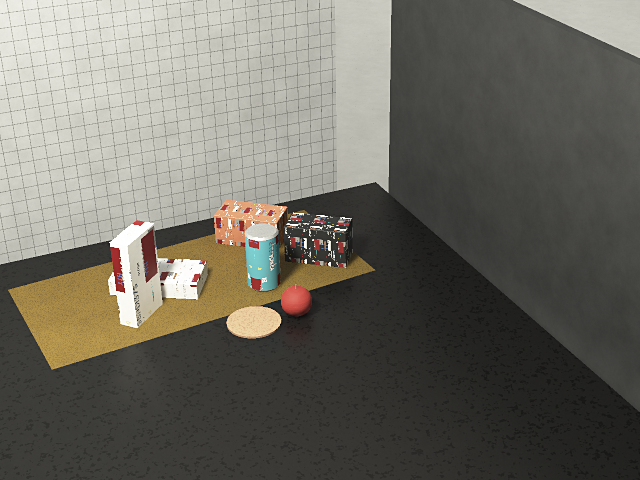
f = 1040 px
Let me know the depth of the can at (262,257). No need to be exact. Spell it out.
Two hundred one centimetres
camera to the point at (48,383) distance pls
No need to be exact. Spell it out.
One hundred eighty centimetres
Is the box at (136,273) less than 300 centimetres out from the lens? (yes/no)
Yes
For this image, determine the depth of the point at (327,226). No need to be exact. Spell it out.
Two hundred eleven centimetres
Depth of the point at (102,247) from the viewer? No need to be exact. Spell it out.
Two hundred twenty-two centimetres
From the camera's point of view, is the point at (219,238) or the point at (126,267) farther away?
The point at (219,238)
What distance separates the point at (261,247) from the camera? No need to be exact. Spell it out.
Two hundred centimetres
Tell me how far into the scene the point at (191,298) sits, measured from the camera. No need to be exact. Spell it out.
Two hundred three centimetres
